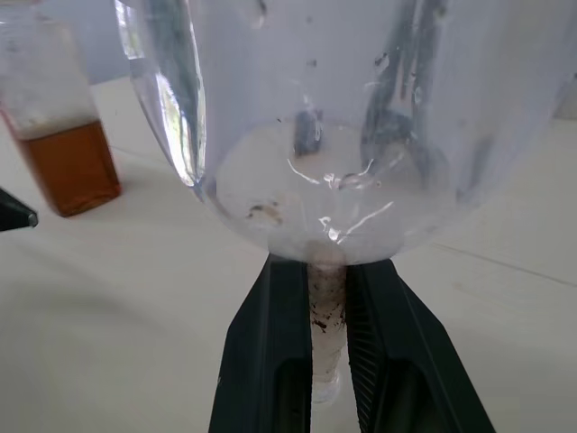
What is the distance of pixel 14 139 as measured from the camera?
25.1 centimetres

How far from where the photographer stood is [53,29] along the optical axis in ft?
0.777

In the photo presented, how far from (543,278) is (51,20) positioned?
0.352 meters

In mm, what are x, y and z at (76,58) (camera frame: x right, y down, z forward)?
(-153, -115, 256)

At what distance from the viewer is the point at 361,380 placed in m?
0.069

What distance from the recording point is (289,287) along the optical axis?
6.7 cm

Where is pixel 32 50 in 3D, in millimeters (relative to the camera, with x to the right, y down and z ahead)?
(-170, -111, 235)

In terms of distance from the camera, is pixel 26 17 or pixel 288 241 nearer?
pixel 288 241

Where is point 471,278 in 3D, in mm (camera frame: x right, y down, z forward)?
(109, 37, 206)

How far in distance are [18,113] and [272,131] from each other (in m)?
0.253

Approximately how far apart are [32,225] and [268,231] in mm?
153

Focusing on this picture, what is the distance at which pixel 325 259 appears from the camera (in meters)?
0.072

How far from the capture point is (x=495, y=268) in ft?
0.695

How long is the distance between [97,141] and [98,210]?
0.057m

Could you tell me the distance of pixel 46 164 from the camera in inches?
10.32

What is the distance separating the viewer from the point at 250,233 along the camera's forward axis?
0.243ft

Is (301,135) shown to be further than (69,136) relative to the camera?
No

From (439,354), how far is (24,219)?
0.601 feet

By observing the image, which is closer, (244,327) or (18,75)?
(244,327)

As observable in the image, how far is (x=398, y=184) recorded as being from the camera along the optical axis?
0.235ft
